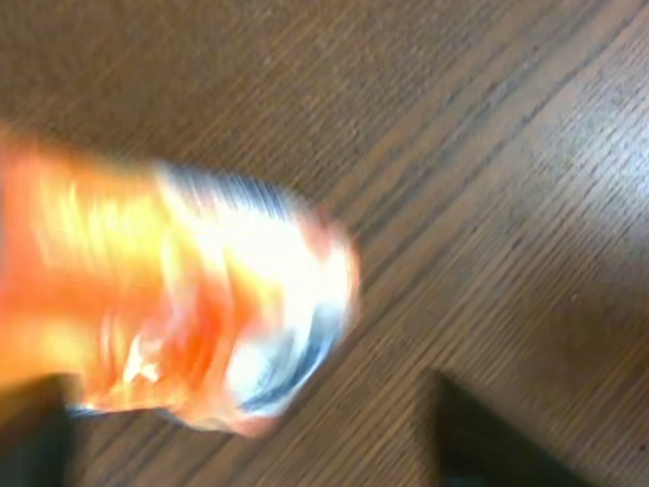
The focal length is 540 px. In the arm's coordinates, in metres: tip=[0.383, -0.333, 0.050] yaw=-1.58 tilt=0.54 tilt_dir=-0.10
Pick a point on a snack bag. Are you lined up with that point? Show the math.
Snack bag: at (150, 281)
Spot straight below the gripper: (240, 348)
Offset right in the image ≈ -0.020 m
Offset up in the image ≈ 0.020 m
Image right, in the arm's axes = (cos(yaw), sin(yaw)) = (cos(-1.58), sin(-1.58)) = (-0.009, -1.000)
Image up, in the arm's axes = (-sin(yaw), cos(yaw)) = (1.000, -0.009)
Move = offset right × image right + offset up × image up = -0.020 × (-0.009, -1.000) + 0.020 × (1.000, -0.009) = (0.020, 0.020) m
Target = tip + move = (0.383, -0.333) + (0.020, 0.020) = (0.403, -0.313) m
Distance to move = √(0.020² + 0.020²) = 0.028 m
Lined up (within 0.02 m)? 0.028 ≥ 0.02, so no
